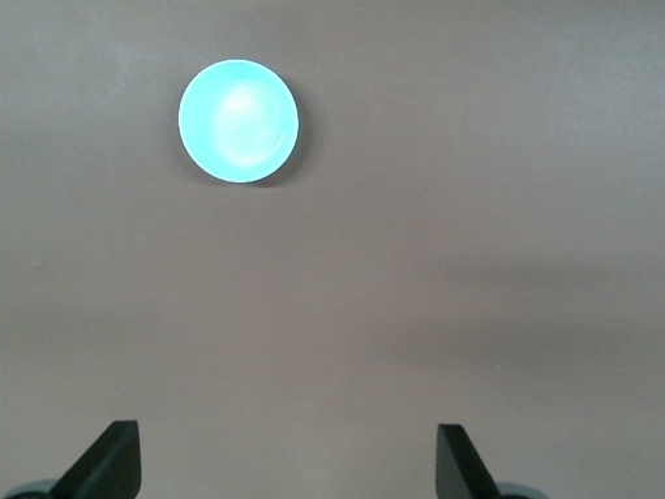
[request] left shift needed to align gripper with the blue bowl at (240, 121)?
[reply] yep
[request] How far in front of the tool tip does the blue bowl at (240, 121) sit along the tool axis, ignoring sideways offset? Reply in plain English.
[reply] In the gripper's forward direction, the gap from the tips to the blue bowl at (240, 121) measures 400 millimeters.
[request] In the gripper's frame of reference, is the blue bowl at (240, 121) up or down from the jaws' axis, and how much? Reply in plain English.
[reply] For the arm to point straight at the blue bowl at (240, 121), its up/down shift in the gripper frame is 155 millimeters up.
